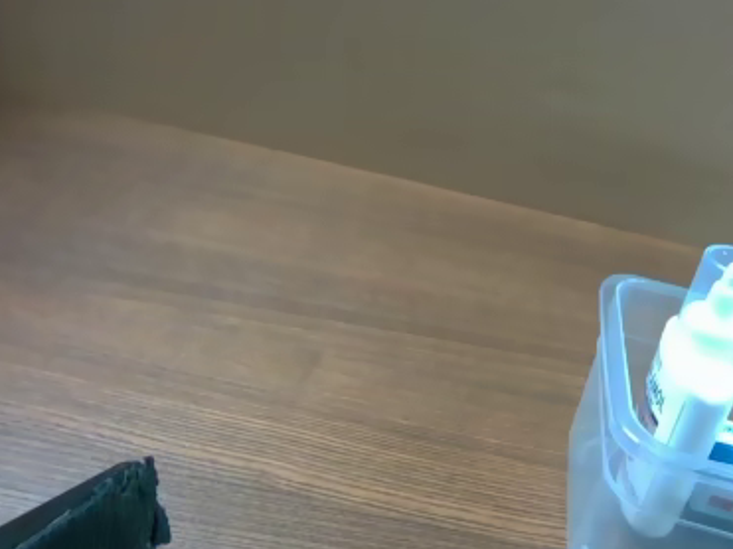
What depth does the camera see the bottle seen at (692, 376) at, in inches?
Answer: 9.5 inches
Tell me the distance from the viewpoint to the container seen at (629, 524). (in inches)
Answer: 9.1 inches
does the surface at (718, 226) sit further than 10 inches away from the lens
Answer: Yep
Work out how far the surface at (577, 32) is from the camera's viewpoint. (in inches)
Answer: 20.1 inches
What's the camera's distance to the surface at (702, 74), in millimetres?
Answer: 501 millimetres
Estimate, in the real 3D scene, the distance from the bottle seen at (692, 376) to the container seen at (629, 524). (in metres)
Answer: 0.063 metres
